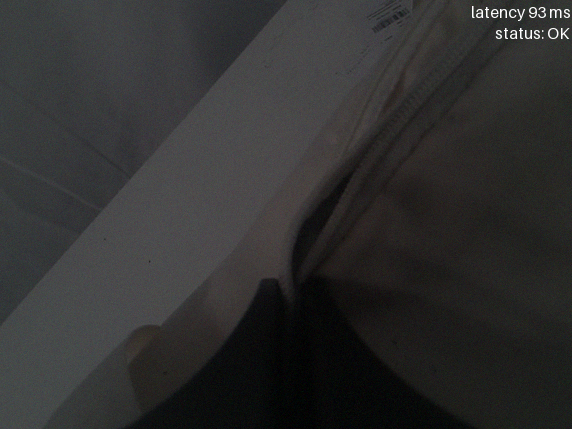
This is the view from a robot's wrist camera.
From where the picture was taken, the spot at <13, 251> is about 42.5 cm away.
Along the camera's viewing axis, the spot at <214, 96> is 41.1 cm out.
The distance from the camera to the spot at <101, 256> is 36.2 cm.
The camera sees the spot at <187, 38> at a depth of 44.1 cm.
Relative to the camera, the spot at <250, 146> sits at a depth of 35.4 cm.
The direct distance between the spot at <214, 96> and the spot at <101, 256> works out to 17.3 cm.
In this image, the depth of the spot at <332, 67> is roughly 35.9 cm.
